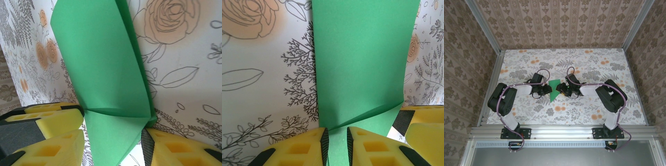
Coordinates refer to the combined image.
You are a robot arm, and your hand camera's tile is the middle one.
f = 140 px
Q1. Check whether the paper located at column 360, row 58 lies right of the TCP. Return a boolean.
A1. true

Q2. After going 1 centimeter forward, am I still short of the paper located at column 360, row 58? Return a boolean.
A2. true

